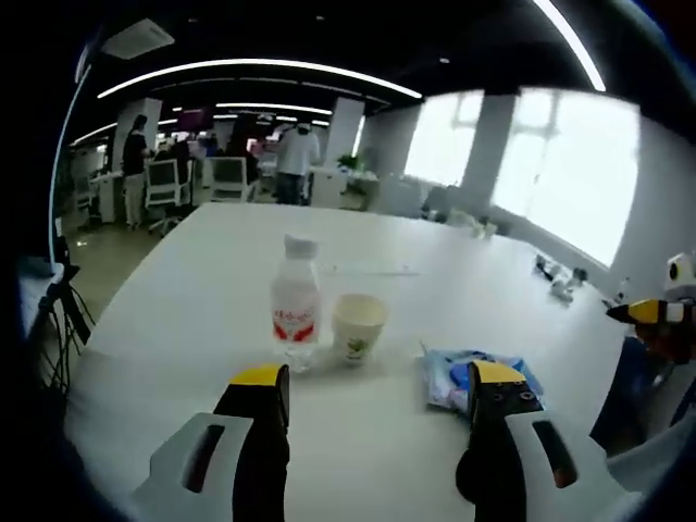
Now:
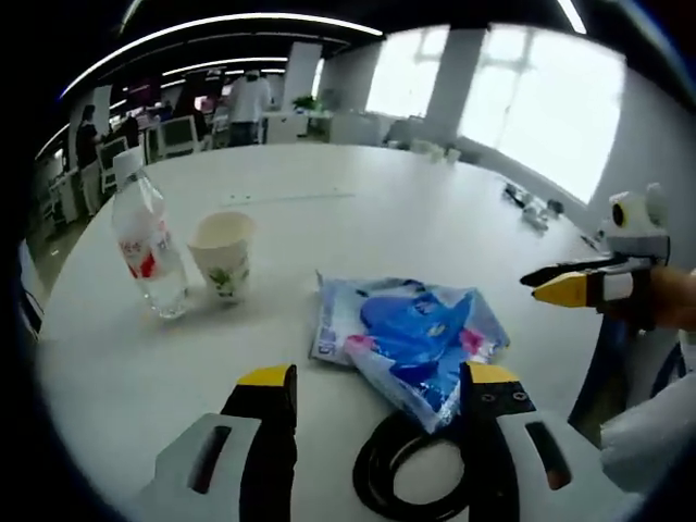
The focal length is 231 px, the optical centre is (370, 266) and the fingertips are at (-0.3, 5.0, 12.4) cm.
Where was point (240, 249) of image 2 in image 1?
[381, 328]
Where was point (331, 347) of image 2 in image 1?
[439, 396]
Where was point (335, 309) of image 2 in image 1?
[436, 371]
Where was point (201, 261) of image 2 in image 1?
[343, 331]
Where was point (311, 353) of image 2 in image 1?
[426, 401]
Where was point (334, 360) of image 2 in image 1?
[441, 405]
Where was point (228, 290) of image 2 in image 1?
[358, 355]
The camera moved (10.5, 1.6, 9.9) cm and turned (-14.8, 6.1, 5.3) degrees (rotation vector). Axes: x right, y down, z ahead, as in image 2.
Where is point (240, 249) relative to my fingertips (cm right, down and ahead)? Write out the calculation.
Match in image 1: (381, 328)
Lens distortion: too large to triangulate
Depth ≈ 18.8 cm
Right of the camera ≈ -11.9 cm
Down from the camera ≈ -1.6 cm
From the fingertips = (right, down, depth) - fingertips = (-11.9, -1.6, 18.8) - (-0.3, 5.0, 12.4) = (-11.6, -6.6, 6.4) cm
Between the fingers? no
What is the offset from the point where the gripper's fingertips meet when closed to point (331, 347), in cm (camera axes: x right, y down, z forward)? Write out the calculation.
Match in image 1: (439, 396)
Lens distortion: too large to triangulate
Depth ≈ 19.1 cm
Right of the camera ≈ -3.4 cm
Down from the camera ≈ 7.0 cm
From the fingertips = (right, down, depth) - fingertips = (-3.4, 7.0, 19.1) - (-0.3, 5.0, 12.4) = (-3.1, 2.0, 6.7) cm
Between the fingers? no
